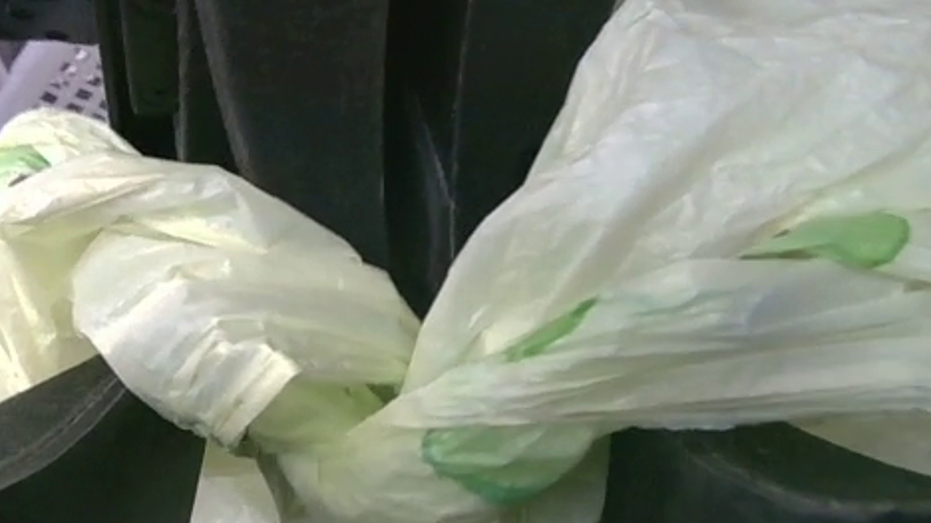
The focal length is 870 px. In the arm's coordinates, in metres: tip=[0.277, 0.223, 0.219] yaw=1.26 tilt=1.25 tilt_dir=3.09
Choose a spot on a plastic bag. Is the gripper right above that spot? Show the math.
Plastic bag: pixel (904, 62)
Spot straight below the gripper: (376, 306)
Gap right in the picture ~ 0.084 m
Gap up in the picture ~ 0.021 m
Picture right, in the arm's axes = (cos(yaw), sin(yaw)) = (cos(1.26), sin(1.26)) = (0.306, 0.952)
Picture up, in the arm's axes = (-sin(yaw), cos(yaw)) = (-0.952, 0.306)
Move = gap right * picture right + gap up * picture up = 0.084 * (0.306, 0.952) + 0.021 * (-0.952, 0.306) = (0.006, 0.086) m
New position = tip + move = (0.277, 0.223) + (0.006, 0.086) = (0.283, 0.309) m
Length of the move = sqrt(0.006**2 + 0.086**2) = 0.086 m
Lined up (within 0.02 m)? 0.086 >= 0.02, so no
